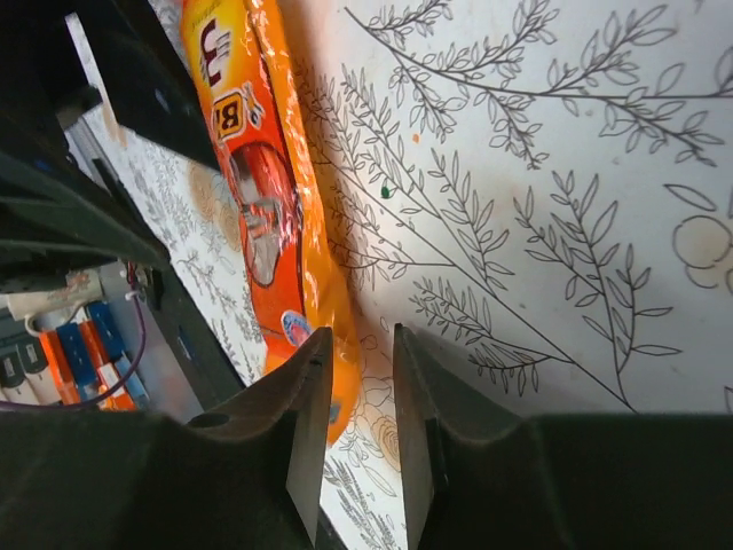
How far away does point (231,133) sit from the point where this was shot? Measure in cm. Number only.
16.0
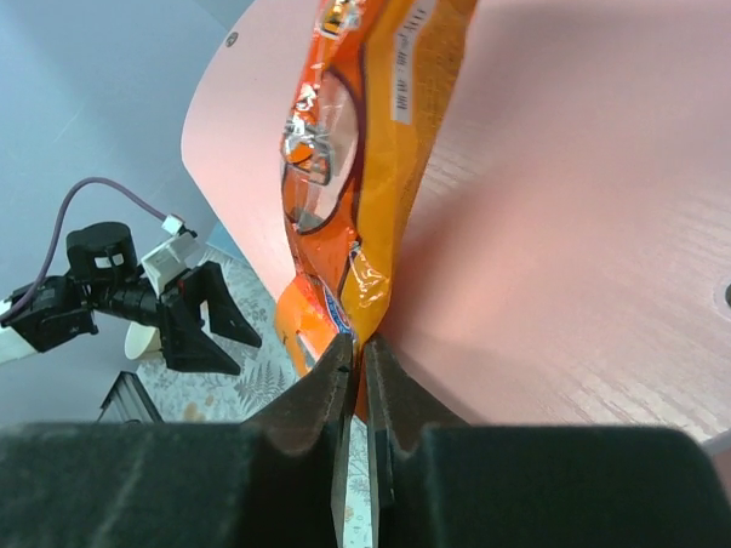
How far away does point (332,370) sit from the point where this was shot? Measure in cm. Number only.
10.6
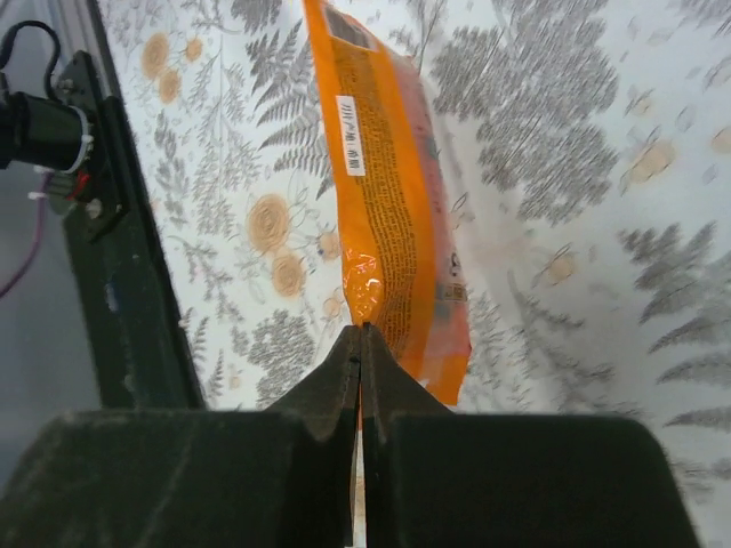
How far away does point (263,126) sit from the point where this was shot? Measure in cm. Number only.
31.8
